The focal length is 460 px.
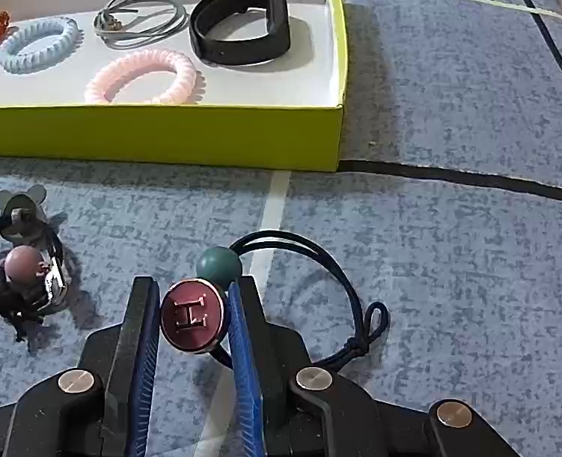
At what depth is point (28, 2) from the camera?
0.27 metres

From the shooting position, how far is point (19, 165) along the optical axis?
185 mm

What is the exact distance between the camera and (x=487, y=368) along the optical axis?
13.4 centimetres

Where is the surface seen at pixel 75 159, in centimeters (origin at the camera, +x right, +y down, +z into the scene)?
(-9.0, -2.9, 18.6)

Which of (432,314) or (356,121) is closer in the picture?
(432,314)

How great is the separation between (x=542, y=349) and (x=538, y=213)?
0.06 meters

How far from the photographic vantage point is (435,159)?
0.18 metres

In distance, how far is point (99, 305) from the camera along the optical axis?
0.15 meters

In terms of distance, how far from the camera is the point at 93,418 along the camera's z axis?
69 mm

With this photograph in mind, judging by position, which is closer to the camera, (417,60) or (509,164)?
(509,164)

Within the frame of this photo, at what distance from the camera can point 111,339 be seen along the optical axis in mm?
87

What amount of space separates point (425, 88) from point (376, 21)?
0.07 metres

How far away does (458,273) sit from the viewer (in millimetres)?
154

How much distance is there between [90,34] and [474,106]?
22.3 cm

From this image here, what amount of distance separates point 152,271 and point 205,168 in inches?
1.96

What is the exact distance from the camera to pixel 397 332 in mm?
143

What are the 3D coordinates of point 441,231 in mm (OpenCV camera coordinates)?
(60, 2, 164)

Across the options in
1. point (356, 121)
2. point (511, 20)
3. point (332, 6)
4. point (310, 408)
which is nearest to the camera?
point (310, 408)

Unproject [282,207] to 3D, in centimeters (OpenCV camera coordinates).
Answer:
(0.1, -0.8, 17.2)

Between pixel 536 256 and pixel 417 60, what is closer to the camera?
pixel 536 256

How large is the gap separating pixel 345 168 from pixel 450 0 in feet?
0.56

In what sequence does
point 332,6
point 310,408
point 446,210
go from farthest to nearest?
point 332,6
point 446,210
point 310,408

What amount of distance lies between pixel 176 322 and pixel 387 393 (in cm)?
6.8
